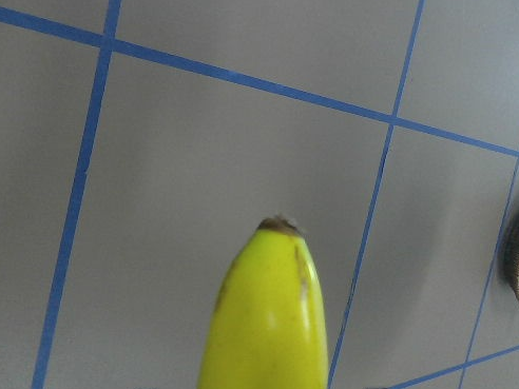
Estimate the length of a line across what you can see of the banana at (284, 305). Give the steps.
Real size ≈ 3.2 cm
Edge pixels: (215, 305), (323, 305)
Size in pixels = 323 - 215 = 108 px
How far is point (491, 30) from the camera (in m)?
0.726
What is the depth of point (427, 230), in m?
0.725
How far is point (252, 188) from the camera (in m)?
0.502
